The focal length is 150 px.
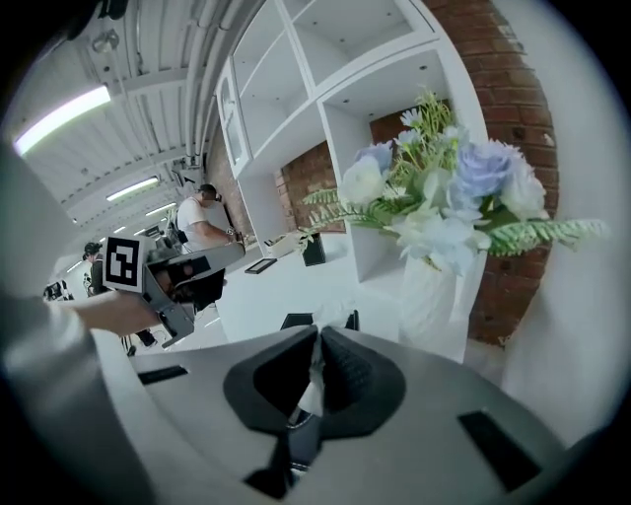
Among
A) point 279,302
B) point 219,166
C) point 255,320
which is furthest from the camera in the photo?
point 219,166

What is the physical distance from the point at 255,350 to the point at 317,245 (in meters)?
0.535

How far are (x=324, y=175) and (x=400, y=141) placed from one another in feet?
2.050

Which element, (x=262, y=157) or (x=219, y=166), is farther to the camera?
(x=219, y=166)

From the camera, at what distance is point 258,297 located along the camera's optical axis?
1.623ft

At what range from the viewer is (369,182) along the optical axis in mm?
97

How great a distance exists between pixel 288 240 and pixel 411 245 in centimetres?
81.7

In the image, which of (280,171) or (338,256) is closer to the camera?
(338,256)

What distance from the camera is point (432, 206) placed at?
8.2cm

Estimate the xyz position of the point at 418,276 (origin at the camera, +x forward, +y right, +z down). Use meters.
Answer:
(0.147, 0.111, 0.026)

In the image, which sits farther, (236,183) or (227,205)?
(227,205)

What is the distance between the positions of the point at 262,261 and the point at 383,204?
2.599 ft

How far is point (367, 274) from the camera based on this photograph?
43.4 cm

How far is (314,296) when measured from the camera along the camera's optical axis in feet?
1.419

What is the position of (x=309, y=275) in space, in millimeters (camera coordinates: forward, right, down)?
(557, -37, 84)

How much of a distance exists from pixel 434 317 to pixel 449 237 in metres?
0.127

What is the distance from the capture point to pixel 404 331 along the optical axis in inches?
7.19

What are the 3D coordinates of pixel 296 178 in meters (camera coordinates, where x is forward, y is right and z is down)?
(0.835, -0.136, -0.455)

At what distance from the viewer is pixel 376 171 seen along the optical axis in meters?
0.094

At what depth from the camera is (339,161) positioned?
0.302 meters

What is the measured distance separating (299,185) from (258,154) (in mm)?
363

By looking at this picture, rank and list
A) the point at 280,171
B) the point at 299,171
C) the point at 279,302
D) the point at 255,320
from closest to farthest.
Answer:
the point at 255,320, the point at 279,302, the point at 299,171, the point at 280,171

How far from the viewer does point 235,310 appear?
44.9cm
